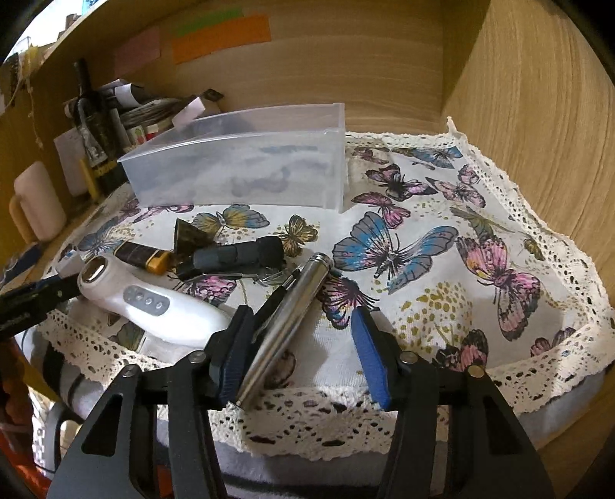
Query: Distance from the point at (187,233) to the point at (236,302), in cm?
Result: The distance of the point at (236,302) from the point at (187,233) is about 7.0 centimeters.
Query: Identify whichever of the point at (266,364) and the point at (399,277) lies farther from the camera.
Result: Of the pair the point at (266,364) and the point at (399,277), the one farther out is the point at (399,277).
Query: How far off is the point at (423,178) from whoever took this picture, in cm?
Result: The range from the camera to the point at (423,178) is 24.3 centimeters.
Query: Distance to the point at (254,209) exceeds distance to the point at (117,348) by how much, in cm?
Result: In this image, the point at (254,209) is behind the point at (117,348) by roughly 10.4 centimeters.
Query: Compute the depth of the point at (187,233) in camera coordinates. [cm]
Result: The point at (187,233) lies at roughly 16.8 centimeters from the camera.
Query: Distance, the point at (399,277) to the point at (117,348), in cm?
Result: As the crow flies, the point at (399,277) to the point at (117,348) is 19.4 centimeters.
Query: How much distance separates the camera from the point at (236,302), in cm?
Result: From the look of it, the point at (236,302) is 14.4 centimeters from the camera.
